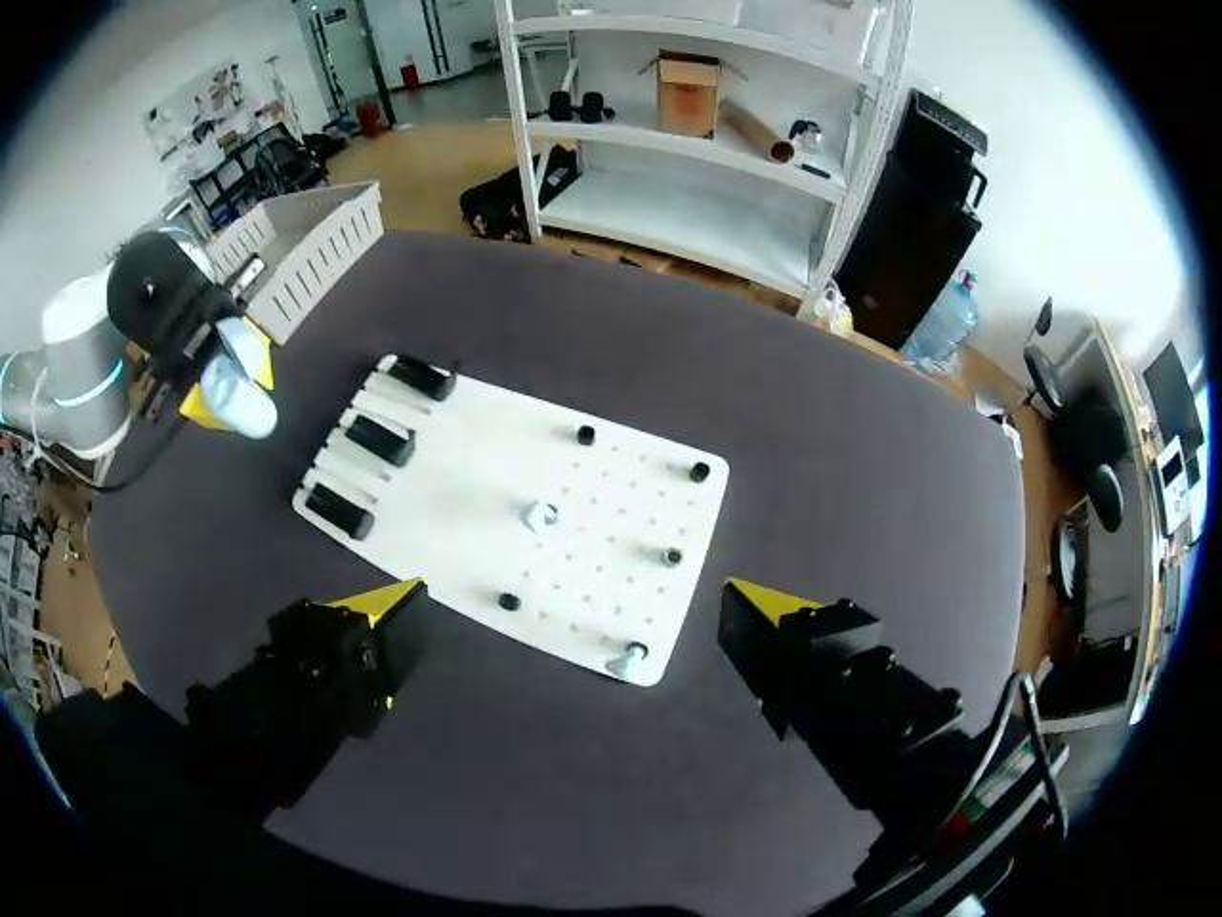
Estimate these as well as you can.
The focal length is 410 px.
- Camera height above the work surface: 25.3 centimetres.
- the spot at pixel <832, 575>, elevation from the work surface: 0.0 centimetres.
